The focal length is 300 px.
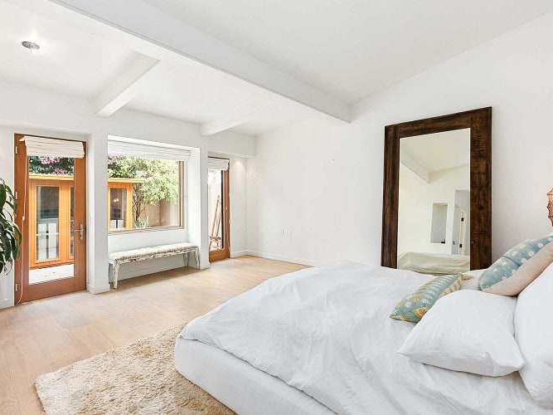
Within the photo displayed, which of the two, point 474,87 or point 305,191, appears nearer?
point 474,87

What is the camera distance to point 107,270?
414 centimetres

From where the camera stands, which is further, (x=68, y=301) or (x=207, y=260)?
(x=207, y=260)

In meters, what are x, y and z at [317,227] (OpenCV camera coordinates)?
(0.76, 0.36, 5.40)

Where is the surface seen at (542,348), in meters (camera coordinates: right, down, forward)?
(0.86, 0.45, 0.96)

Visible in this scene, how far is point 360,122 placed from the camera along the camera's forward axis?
473 cm

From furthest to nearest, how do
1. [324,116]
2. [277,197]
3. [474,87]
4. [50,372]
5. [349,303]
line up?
[277,197] > [324,116] > [474,87] > [50,372] > [349,303]

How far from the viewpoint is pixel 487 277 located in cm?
165

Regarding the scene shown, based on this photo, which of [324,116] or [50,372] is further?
[324,116]

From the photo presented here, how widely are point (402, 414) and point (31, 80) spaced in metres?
4.43

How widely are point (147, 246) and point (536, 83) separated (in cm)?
577

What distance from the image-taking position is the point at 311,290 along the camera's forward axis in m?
2.00

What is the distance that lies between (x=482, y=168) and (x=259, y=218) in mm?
4189

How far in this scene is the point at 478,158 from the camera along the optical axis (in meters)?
3.55

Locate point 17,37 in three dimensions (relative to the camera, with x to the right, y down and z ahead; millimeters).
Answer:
(-2186, -1432, 2470)

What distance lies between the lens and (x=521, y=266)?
5.08 ft

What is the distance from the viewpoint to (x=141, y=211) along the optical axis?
5.13 metres

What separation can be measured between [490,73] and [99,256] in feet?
18.1

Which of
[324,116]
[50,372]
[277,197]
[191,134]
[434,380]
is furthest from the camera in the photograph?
[277,197]

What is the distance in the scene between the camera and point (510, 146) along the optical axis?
3448 millimetres

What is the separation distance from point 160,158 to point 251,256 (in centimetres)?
280

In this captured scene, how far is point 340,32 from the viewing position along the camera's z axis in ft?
9.52

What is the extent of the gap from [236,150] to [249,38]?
3.35 m
